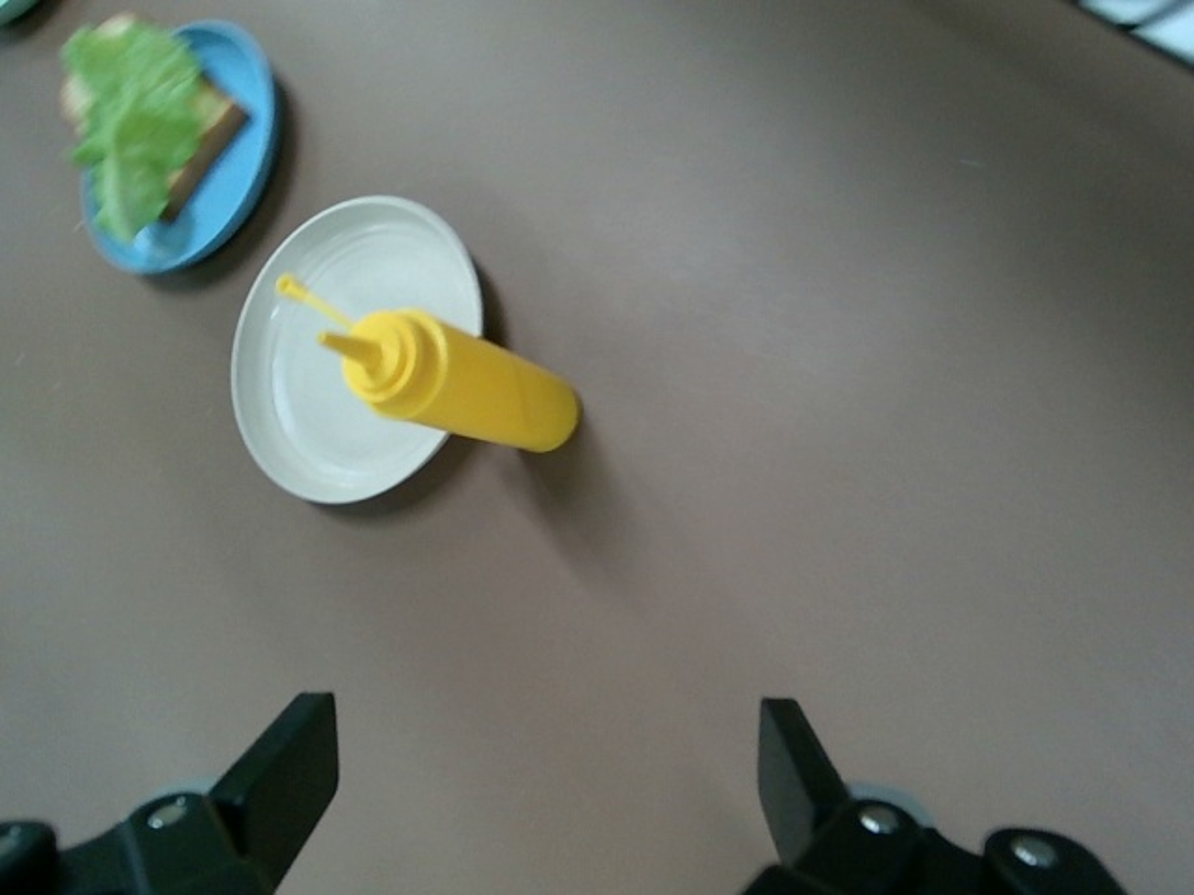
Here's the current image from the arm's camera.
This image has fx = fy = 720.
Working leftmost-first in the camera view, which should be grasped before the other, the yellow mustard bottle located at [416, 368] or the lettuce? the lettuce
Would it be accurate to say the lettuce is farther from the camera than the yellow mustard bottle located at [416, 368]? yes
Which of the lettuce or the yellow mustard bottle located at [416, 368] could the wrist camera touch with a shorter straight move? the yellow mustard bottle
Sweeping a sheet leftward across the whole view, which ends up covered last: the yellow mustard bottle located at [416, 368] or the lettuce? the lettuce
